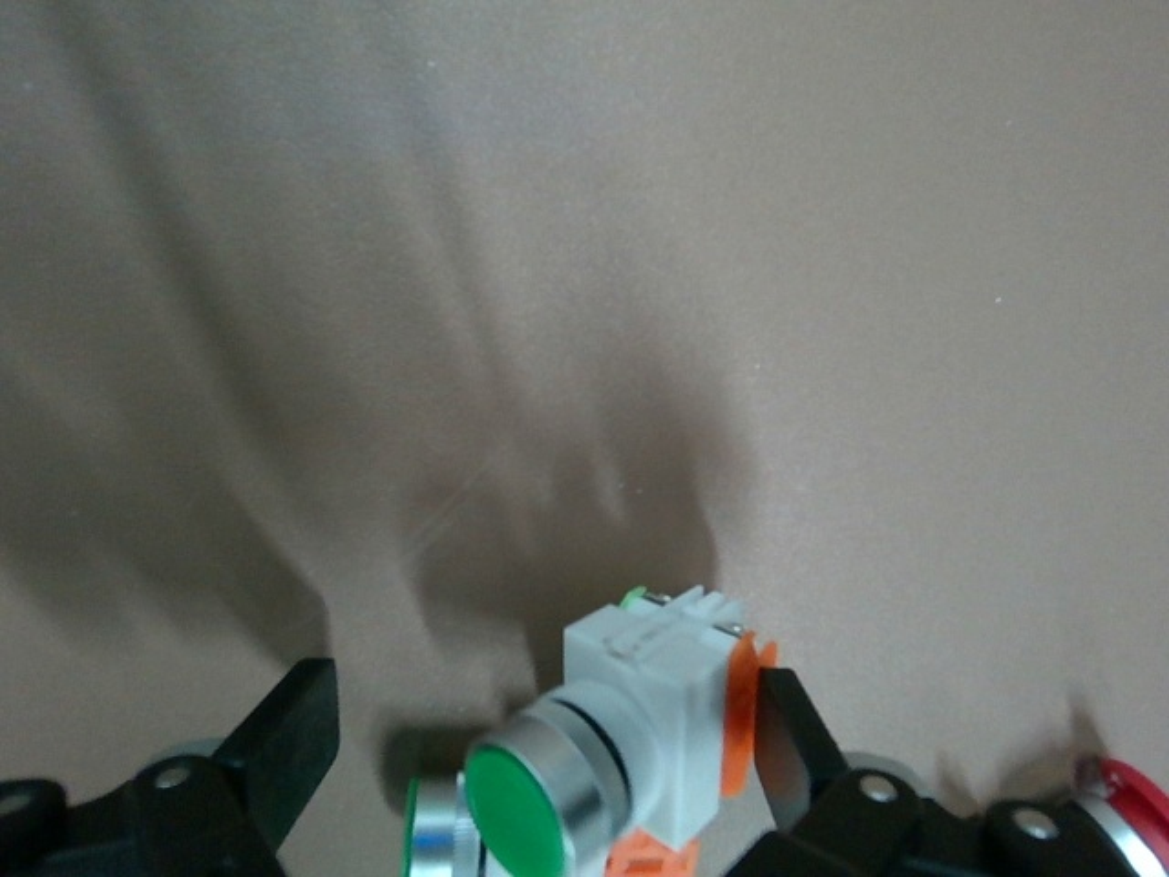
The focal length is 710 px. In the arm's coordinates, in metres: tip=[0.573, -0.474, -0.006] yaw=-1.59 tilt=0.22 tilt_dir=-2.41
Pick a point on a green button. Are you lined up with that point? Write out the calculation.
Green button: at (631, 742)
Going straight down, the gripper lands at: (544, 704)
Gap right in the picture ~ 0.013 m
Gap up in the picture ~ 0.017 m (measured in the arm's xy plane; from this camera angle, the point appears below the landing spot)
Picture right, in the arm's axes = (cos(yaw), sin(yaw)) = (cos(-1.59), sin(-1.59)) = (-0.019, -1.000)
Picture up, in the arm's axes = (-sin(yaw), cos(yaw)) = (1.000, -0.019)
Move = gap right * picture right + gap up * picture up = 0.013 * (-0.019, -1.000) + 0.017 * (1.000, -0.019) = (0.017, -0.013) m
Target = tip + move = (0.573, -0.474) + (0.017, -0.013) = (0.590, -0.487) m
Distance to move = sqrt(0.017**2 + (-0.013)**2) = 0.021 m
Lined up (within 0.02 m)? 0.021 >= 0.02, so no
